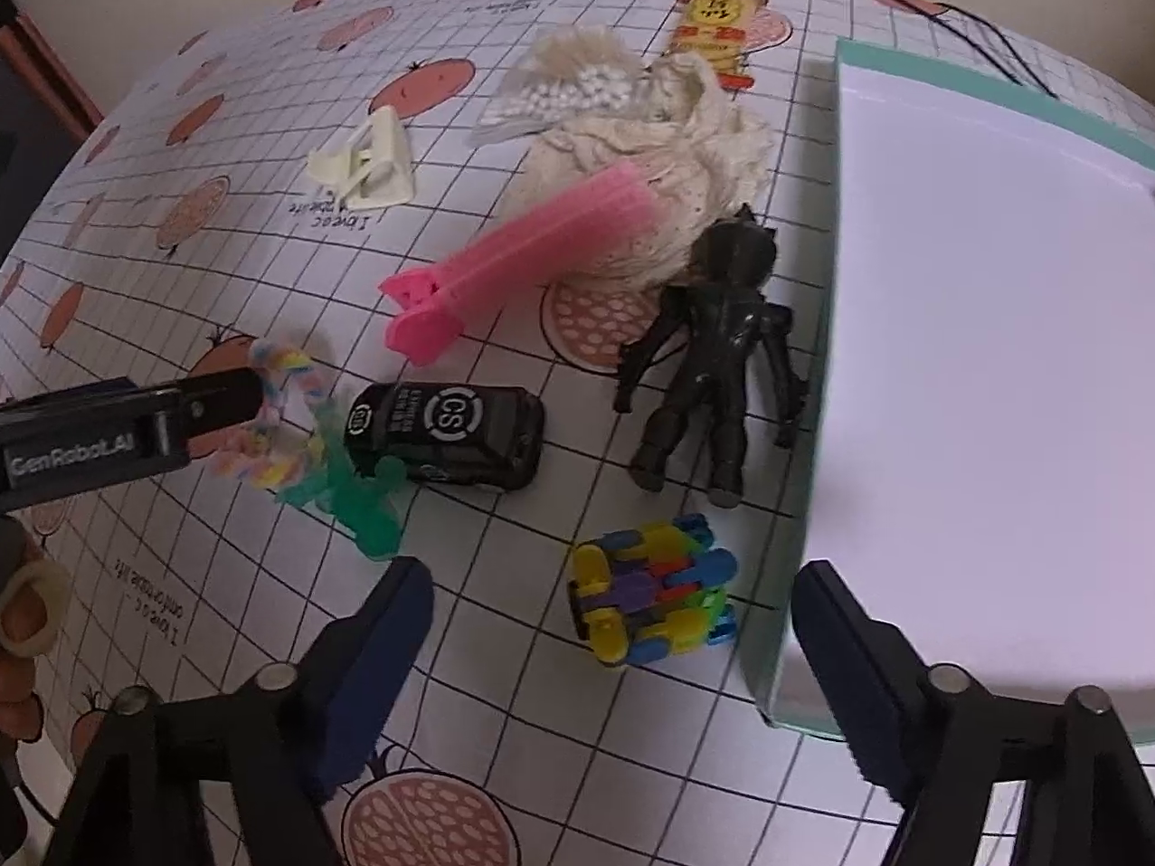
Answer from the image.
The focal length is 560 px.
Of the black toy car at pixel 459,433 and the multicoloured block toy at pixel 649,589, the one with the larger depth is the black toy car.
